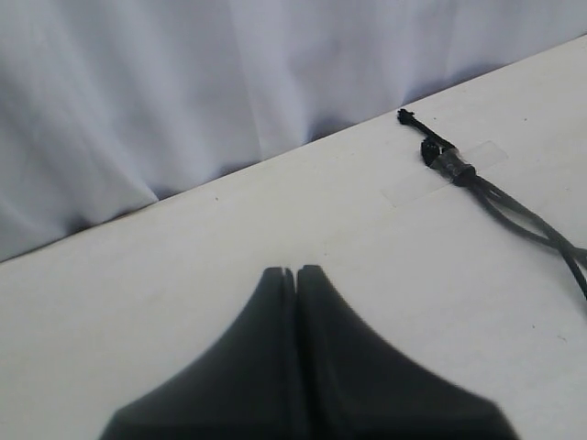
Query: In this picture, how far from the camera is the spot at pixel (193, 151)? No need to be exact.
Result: ~0.50 m.
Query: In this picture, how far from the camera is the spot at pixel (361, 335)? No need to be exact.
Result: ~0.08 m.
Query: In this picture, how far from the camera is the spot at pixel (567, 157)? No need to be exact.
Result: ~0.49 m.
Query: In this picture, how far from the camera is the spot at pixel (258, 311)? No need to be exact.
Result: ~0.09 m.
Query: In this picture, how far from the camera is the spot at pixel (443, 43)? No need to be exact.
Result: ~0.54 m.
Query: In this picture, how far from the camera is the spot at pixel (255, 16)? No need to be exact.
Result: ~0.41 m.
